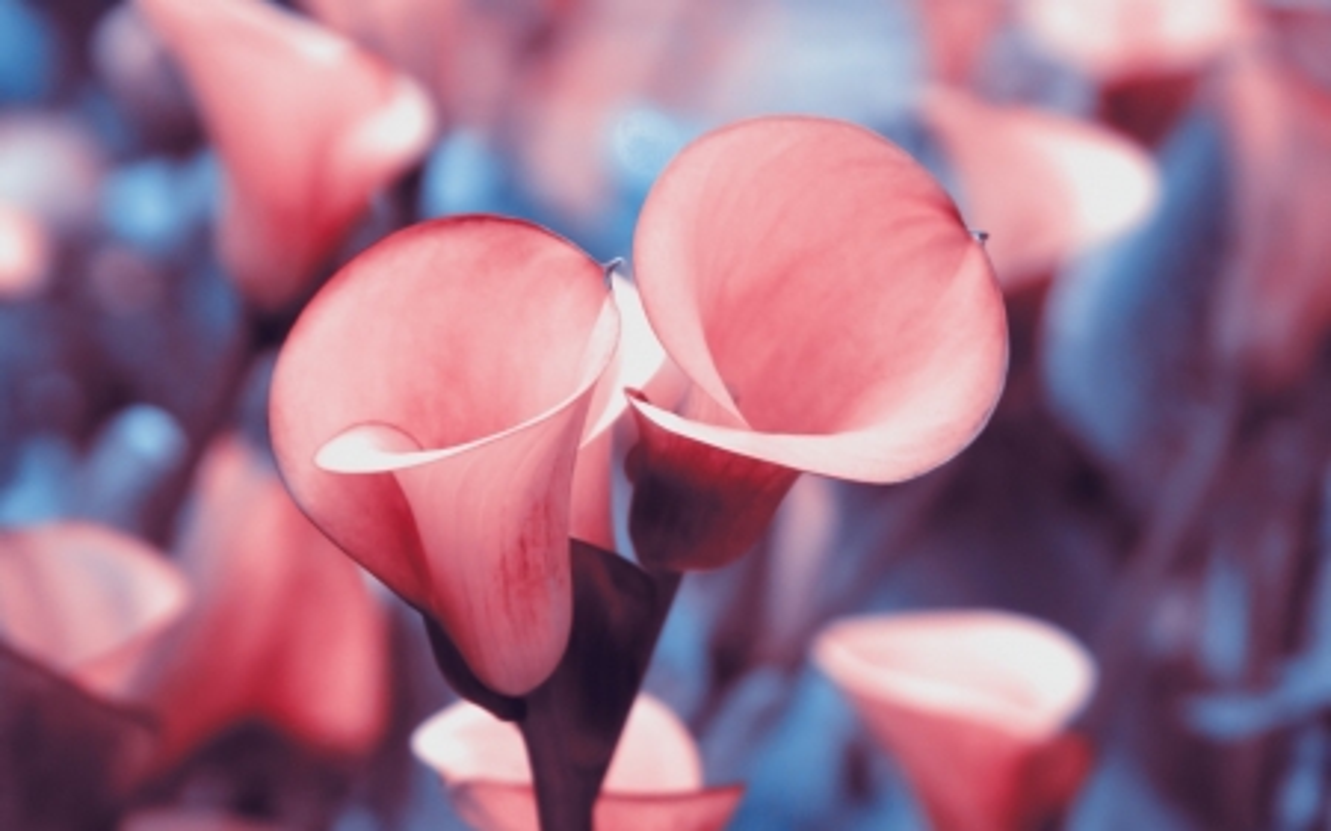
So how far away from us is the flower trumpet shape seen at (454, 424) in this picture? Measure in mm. Estimated at 431 mm.
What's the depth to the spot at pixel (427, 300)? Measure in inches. Approximately 16.0 in.
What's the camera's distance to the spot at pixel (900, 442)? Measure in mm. About 396 mm from the camera.
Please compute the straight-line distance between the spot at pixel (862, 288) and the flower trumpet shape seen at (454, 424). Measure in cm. They're about 9.4 cm apart.
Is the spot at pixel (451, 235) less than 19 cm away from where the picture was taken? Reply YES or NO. NO.
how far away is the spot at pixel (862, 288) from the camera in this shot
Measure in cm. Somewhere near 43.6 cm.
